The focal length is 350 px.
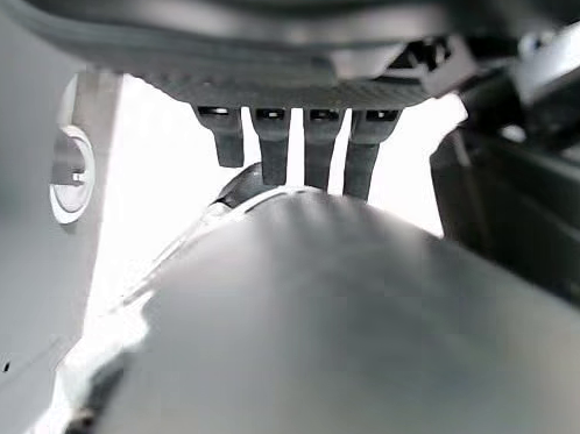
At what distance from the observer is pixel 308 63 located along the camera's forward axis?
0.195 ft

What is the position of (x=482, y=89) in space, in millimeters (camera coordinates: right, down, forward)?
(35, -23, 64)

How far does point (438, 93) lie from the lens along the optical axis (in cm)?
7.1

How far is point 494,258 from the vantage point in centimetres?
7.5

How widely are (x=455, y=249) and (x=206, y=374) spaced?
57 mm

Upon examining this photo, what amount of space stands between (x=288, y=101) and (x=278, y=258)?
3.8cm

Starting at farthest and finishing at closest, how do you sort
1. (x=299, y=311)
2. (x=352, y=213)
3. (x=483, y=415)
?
(x=352, y=213) > (x=299, y=311) > (x=483, y=415)

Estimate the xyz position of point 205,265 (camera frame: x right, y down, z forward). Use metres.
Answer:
(-0.022, 0.013, 0.091)

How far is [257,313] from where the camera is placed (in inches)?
2.58

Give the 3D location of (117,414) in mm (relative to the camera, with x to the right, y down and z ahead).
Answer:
(-32, 37, 66)

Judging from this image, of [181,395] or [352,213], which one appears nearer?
[181,395]

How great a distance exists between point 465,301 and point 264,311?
0.119 feet

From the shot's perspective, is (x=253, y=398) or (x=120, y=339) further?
(x=120, y=339)

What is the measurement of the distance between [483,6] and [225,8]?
0.034 metres

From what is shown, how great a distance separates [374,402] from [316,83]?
0.185 ft

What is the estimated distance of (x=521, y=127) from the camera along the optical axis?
0.062m

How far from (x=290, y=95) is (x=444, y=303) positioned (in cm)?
5.4

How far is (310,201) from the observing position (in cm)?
10.0

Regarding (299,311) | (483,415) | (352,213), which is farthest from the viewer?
(352,213)

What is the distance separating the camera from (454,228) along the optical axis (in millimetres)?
81

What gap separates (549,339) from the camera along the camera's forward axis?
5.7 centimetres

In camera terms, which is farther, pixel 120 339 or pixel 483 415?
pixel 120 339

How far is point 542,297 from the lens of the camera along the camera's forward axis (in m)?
0.066
